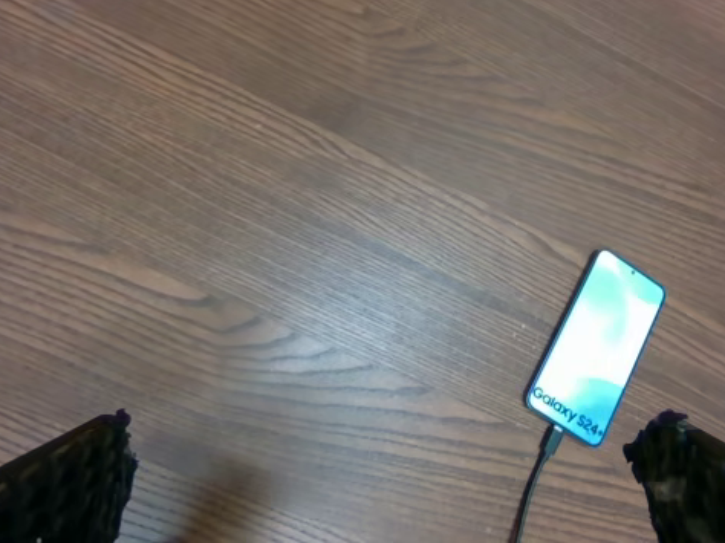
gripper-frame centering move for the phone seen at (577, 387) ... 17.2 cm to the right and 19.8 cm down
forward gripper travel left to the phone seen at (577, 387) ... 25.5 cm
